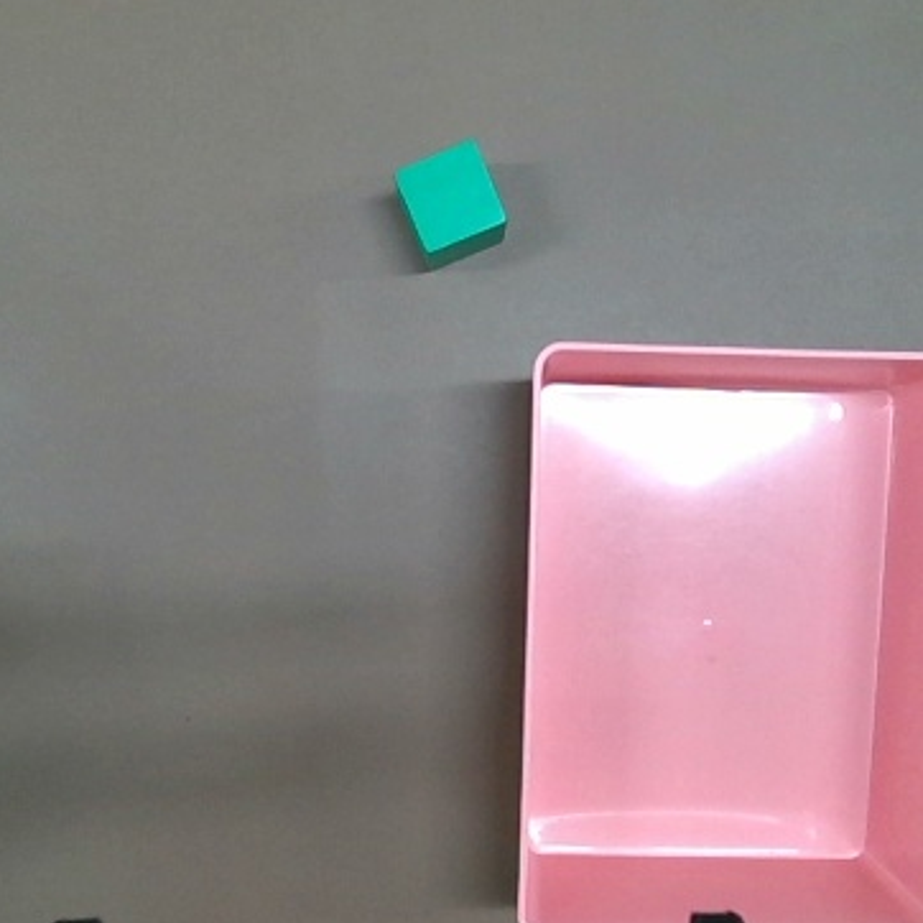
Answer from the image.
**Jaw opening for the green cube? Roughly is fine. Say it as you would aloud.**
Forty-nine millimetres.

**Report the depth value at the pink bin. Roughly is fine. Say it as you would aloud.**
Six hundred eighteen millimetres.

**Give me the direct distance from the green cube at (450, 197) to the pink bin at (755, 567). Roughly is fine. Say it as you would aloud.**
Two hundred eighty-nine millimetres.

